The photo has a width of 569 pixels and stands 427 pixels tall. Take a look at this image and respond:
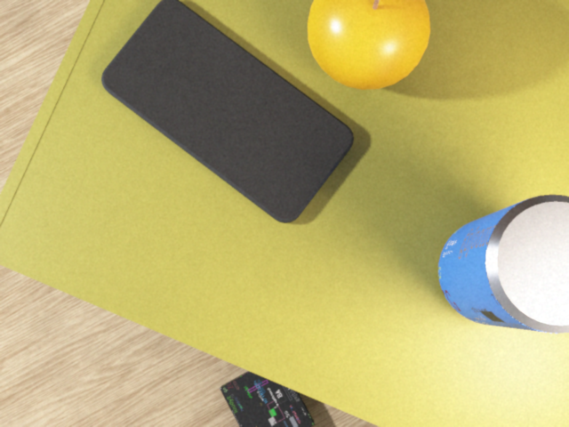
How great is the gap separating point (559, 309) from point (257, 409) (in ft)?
1.771

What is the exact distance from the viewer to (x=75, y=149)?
0.495m

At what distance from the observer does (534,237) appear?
367 millimetres

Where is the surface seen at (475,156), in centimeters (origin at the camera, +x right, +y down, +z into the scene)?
(12.1, -3.6, 49.5)

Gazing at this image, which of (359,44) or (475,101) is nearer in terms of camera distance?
(359,44)

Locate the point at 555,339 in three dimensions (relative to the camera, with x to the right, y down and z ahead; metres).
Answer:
(0.168, 0.078, 0.483)

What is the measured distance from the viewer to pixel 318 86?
1.641ft

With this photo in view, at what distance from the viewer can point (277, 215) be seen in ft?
1.583

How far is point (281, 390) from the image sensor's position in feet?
2.800

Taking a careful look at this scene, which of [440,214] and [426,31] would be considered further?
[440,214]

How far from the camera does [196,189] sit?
1.616 feet

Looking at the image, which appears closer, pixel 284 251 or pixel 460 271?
pixel 460 271

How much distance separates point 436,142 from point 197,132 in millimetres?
152

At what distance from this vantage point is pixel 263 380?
855mm

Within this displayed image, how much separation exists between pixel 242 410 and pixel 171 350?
0.108m

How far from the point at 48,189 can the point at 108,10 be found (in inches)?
4.83

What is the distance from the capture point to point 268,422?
33.46 inches
